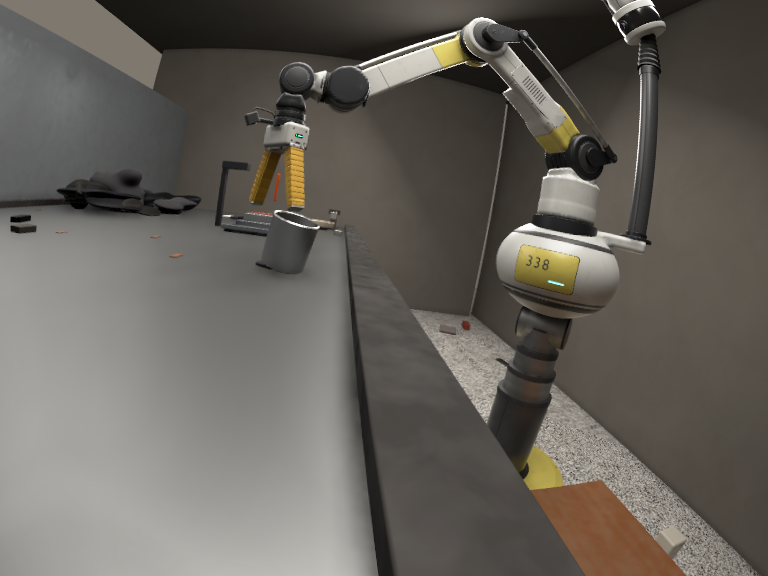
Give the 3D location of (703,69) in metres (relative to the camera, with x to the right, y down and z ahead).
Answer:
(1.683, -1.151, 1.135)

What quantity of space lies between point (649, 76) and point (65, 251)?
1399mm

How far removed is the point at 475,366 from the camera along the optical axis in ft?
8.382

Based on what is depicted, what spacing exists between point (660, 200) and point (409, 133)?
2618 millimetres

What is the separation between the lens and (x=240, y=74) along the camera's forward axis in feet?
10.550

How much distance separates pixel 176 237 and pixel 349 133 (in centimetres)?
299.1

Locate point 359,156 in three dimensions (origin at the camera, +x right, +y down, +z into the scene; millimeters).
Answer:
(-251, -1347, 3562)

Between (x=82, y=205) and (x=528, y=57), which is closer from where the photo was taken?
(x=82, y=205)

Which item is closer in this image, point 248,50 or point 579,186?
point 579,186

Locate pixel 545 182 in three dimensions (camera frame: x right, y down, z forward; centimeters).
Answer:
(40.0, -26.2, 81.7)

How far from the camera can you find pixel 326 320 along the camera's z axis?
42.5 cm

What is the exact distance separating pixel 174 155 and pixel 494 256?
3.544 m

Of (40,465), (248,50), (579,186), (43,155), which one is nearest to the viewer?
(40,465)

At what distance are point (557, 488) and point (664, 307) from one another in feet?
4.447

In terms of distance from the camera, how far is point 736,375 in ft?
3.246

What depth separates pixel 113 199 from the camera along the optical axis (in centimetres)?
135.0

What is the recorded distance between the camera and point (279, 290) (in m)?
0.525

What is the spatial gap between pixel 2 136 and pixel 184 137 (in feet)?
8.101

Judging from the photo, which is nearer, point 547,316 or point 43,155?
point 547,316

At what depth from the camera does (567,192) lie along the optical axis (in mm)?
762

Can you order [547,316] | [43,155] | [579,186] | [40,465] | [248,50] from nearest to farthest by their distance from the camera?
1. [40,465]
2. [579,186]
3. [547,316]
4. [43,155]
5. [248,50]

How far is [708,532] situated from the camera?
0.837 metres

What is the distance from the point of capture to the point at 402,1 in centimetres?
208.5
